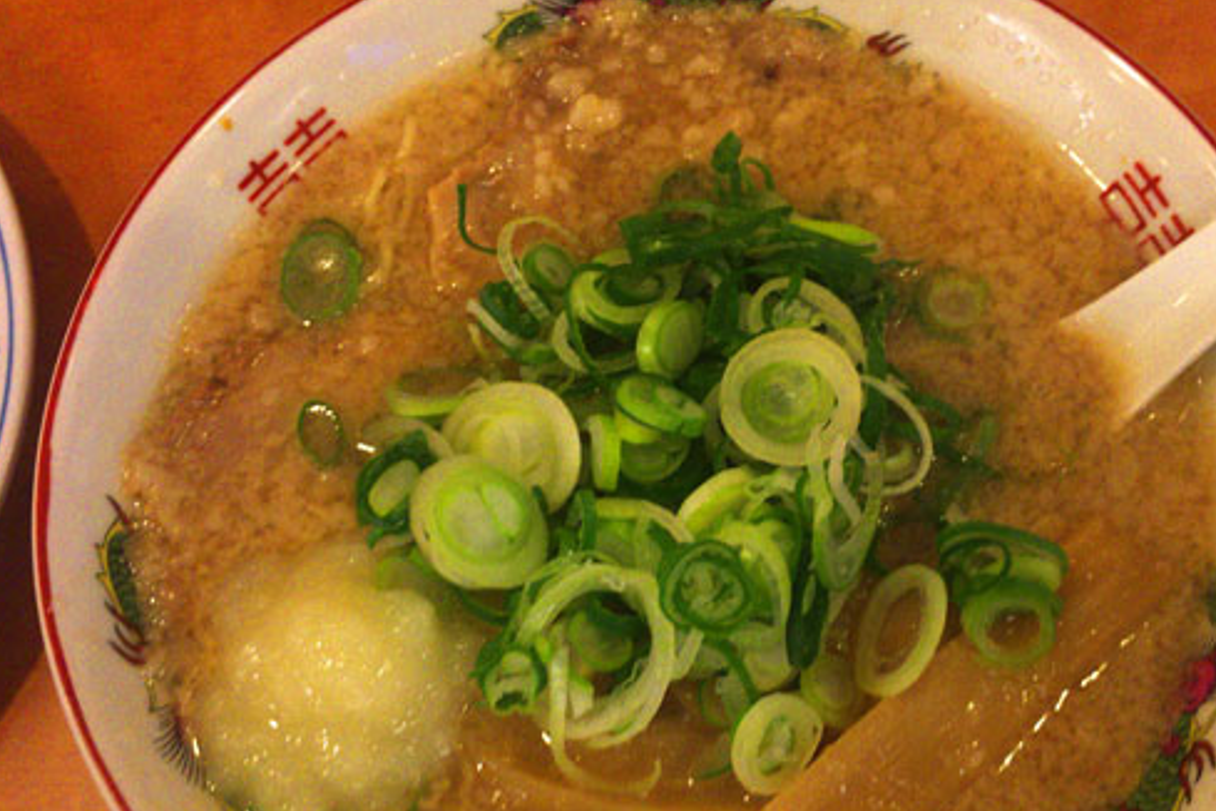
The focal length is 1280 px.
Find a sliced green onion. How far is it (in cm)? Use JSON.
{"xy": [645, 672], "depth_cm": 19.9}
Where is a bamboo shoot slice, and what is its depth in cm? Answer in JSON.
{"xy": [948, 727], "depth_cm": 20.4}
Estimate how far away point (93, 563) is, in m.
0.21
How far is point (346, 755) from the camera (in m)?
0.21
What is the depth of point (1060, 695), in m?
0.21
